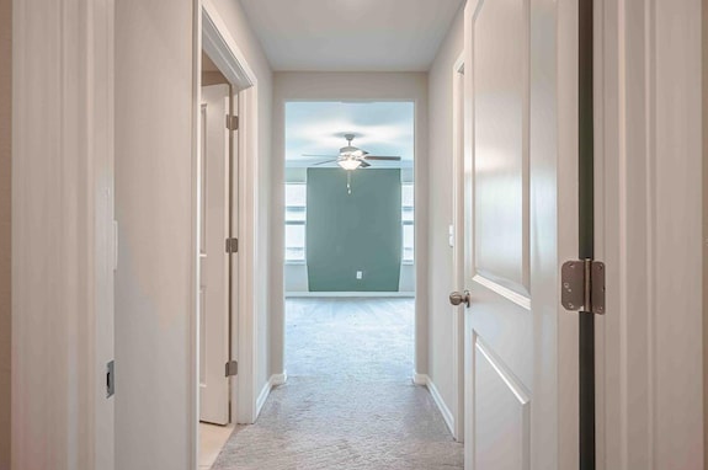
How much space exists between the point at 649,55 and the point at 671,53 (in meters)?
0.03

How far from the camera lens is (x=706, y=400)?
2.58 ft

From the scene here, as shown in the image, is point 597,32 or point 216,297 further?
point 216,297

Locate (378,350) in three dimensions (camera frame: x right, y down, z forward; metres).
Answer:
(0.24, 1.10, 4.84)

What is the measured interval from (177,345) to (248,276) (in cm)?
132

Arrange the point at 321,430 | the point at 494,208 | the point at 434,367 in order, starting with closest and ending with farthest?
the point at 494,208 → the point at 321,430 → the point at 434,367

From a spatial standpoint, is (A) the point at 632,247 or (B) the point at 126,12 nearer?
(A) the point at 632,247

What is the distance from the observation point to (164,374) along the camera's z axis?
1568mm

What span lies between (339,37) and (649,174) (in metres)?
2.70

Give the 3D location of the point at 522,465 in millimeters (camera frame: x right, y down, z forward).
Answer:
(365, 500, 1090)

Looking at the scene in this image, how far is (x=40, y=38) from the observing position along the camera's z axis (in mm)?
741

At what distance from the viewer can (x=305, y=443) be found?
8.72 feet

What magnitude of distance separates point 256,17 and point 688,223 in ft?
8.69

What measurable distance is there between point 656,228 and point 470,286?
76 centimetres

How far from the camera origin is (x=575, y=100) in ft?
2.87

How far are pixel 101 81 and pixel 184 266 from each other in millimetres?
1015

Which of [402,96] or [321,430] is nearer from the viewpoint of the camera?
[321,430]

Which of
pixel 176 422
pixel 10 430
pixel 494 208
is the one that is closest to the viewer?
pixel 10 430

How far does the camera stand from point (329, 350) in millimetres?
4842

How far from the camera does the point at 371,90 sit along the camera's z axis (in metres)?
3.77

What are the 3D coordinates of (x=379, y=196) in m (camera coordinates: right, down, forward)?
(0.46, -0.69, 9.06)

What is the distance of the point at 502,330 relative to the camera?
1.20m

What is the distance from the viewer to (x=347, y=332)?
5.73m
